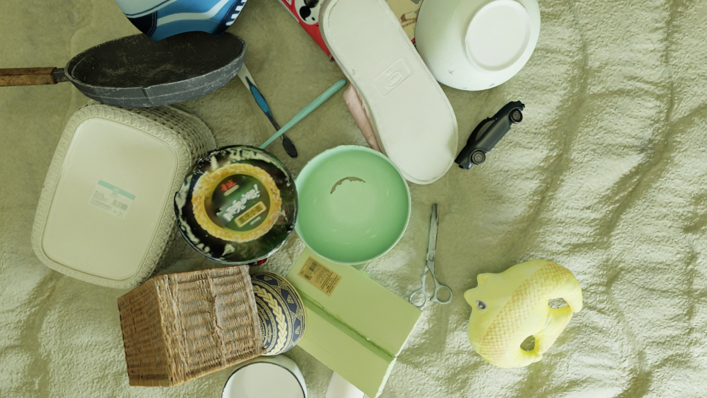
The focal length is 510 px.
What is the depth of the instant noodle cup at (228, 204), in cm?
61.8
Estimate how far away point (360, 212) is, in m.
0.62
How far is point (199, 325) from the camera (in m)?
0.56
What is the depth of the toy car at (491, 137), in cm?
65.8
